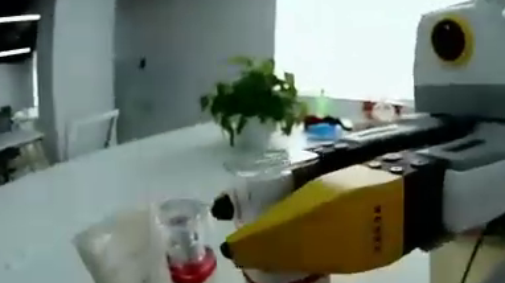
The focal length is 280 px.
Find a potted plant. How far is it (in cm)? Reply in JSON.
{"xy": [258, 102], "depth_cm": 92.7}
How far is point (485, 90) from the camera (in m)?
0.105
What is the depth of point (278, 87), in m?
0.964
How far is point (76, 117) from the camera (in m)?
2.179
